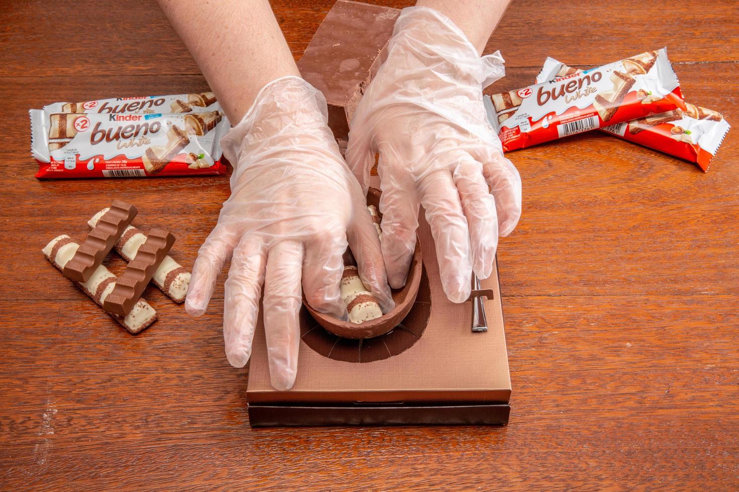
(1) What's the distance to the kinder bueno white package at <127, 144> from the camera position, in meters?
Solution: I'd say 0.633 m.
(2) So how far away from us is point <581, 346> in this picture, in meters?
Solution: It's 0.540 m away.
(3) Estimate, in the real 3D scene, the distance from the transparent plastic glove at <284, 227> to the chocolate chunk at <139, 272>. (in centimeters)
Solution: Close to 11.5 cm.
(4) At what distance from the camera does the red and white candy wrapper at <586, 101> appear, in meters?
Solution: 0.629 m or so.
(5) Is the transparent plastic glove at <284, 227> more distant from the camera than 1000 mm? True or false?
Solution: False.
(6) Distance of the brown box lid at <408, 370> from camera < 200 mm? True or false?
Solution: False.
